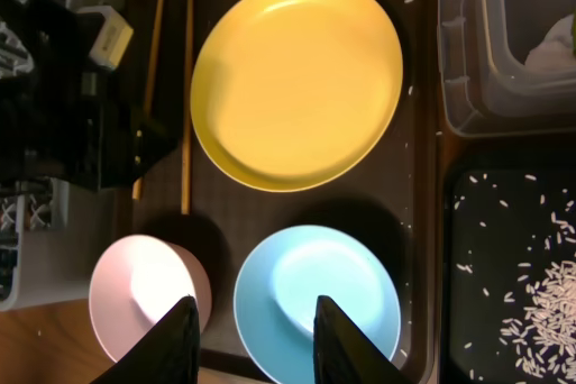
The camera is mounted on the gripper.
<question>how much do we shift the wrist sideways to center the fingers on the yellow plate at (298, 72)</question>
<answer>Right: 3.9 cm.</answer>
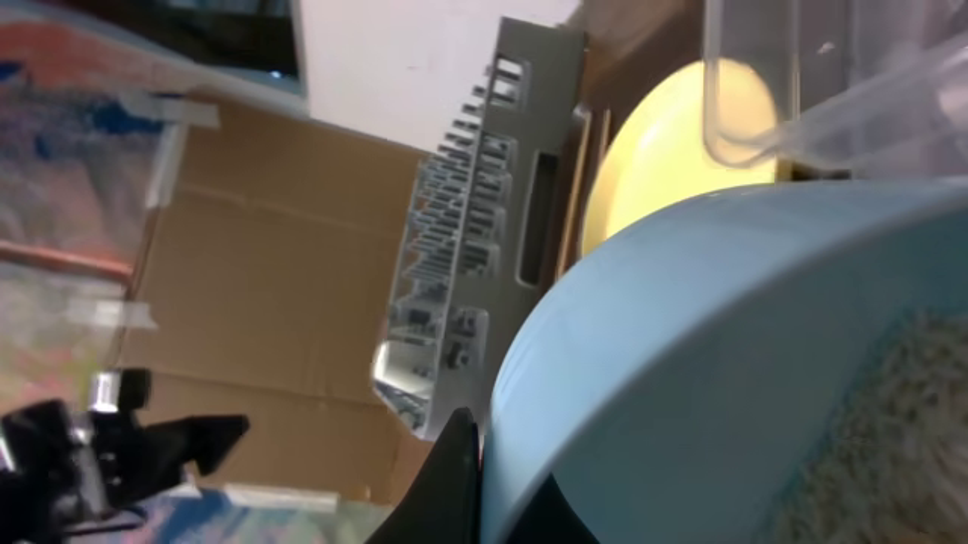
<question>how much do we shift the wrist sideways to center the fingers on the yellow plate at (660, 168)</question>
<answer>Right: 12.7 cm.</answer>
